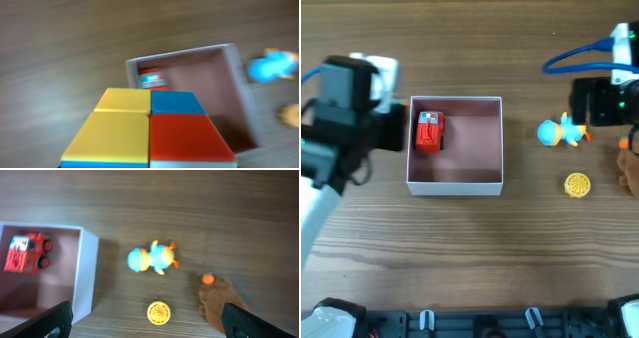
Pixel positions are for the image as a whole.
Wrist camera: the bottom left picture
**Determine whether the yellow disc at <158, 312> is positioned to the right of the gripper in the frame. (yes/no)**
Yes

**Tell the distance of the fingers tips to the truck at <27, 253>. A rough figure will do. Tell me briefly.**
358 mm.

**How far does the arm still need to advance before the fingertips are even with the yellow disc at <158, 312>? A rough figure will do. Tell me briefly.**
184 mm ahead.

